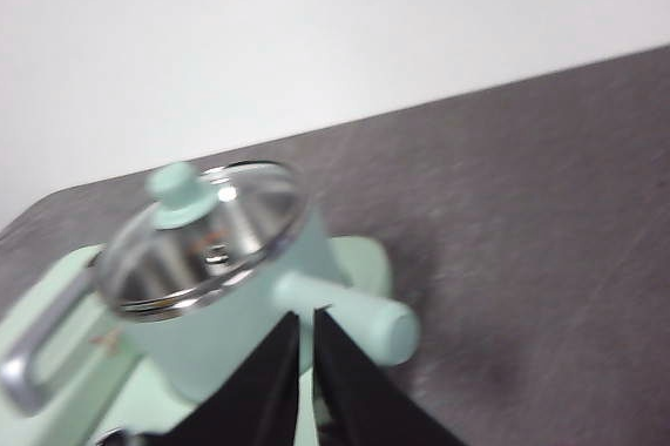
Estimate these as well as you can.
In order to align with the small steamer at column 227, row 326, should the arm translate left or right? Left
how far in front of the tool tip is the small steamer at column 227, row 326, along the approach Approximately 6.0in
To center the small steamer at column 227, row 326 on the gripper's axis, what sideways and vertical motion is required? 1.8in to the left, 4.1in down
